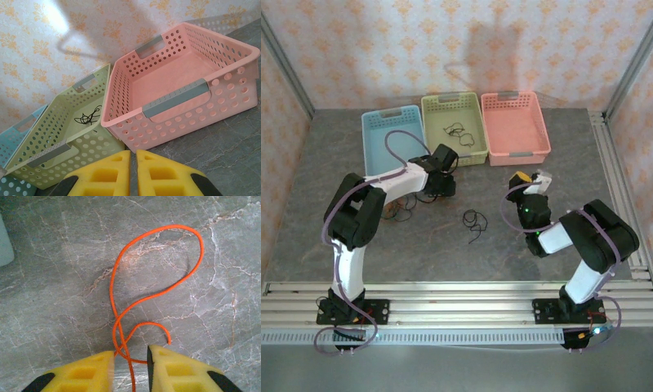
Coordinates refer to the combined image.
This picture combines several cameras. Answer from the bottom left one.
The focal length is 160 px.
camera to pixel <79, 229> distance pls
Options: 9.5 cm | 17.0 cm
9.5 cm
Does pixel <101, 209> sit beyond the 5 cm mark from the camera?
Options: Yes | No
Yes
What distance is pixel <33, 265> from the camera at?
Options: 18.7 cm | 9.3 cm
9.3 cm
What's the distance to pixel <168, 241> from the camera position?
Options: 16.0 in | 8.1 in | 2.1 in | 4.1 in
4.1 in
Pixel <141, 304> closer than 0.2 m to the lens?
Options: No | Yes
Yes
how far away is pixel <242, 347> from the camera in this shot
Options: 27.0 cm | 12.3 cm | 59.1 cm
12.3 cm
